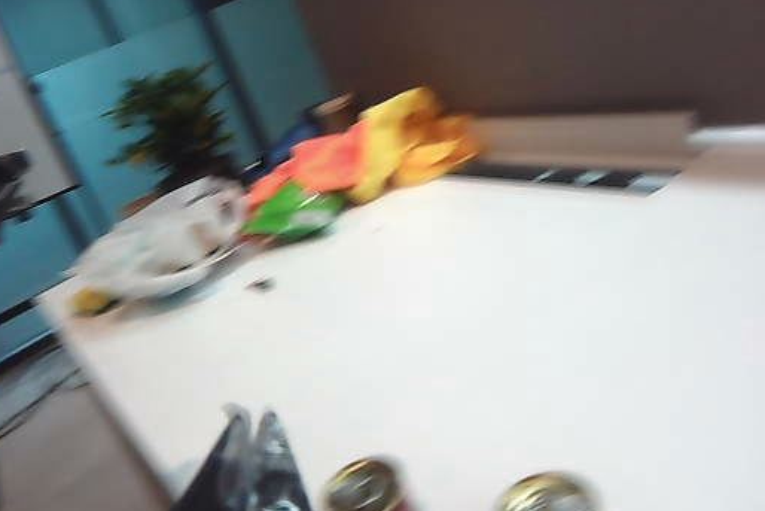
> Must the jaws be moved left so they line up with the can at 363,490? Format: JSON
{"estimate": false}
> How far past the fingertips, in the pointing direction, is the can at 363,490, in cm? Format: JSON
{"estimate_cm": 19.6}
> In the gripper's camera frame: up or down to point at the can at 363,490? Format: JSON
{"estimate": "down"}
